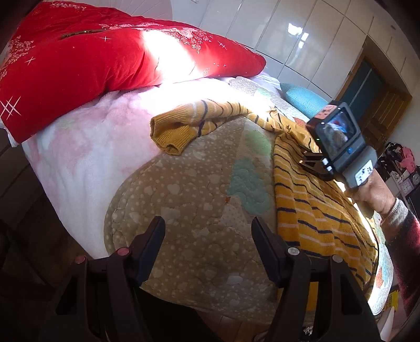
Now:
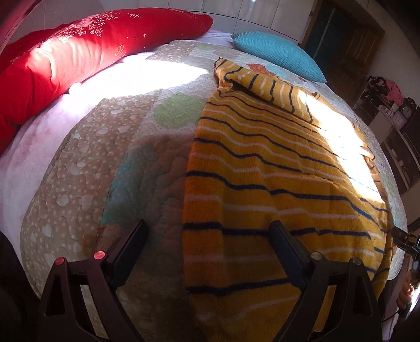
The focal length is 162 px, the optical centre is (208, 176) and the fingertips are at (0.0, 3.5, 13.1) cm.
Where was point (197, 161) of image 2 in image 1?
[280, 179]
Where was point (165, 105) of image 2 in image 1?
[250, 136]
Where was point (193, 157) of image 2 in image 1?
[278, 176]
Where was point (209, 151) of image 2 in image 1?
[285, 175]
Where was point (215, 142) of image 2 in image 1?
[287, 171]
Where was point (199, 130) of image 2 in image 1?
[277, 162]
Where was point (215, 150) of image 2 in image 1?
[287, 176]
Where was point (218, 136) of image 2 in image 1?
[287, 169]
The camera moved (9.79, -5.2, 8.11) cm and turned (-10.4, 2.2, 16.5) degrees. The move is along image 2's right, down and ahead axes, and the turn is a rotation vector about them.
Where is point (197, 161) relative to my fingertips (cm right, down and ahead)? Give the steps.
Same point in image 1: (280, 179)
Lens distortion: too large to triangulate
Depth by eye ≈ 13.8 cm
Right of the camera = (x − centre x) × depth ÷ focal length = (197 − 208) × 13.8 ÷ 162 = -0.9 cm
Down from the camera = (y − centre y) × depth ÷ focal length = (161 − 176) × 13.8 ÷ 162 = -1.3 cm
From the fingertips = (right, down, depth) − fingertips = (-0.9, -1.3, 13.8) − (0.0, 3.5, 13.1) = (-0.9, -4.8, 0.7) cm
Is that point where the fingertips would close? no
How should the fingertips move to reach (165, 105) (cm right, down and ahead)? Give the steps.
Same point in image 1: (250, 136)
Lens distortion: too large to triangulate
Depth by eye ≈ 20.5 cm
Right of the camera ≈ -5.9 cm
Down from the camera ≈ -9.9 cm
From the fingertips = (right, down, depth) − fingertips = (-5.9, -9.9, 20.5) − (0.0, 3.5, 13.1) = (-5.9, -13.4, 7.4) cm
Is that point where the fingertips would close? no
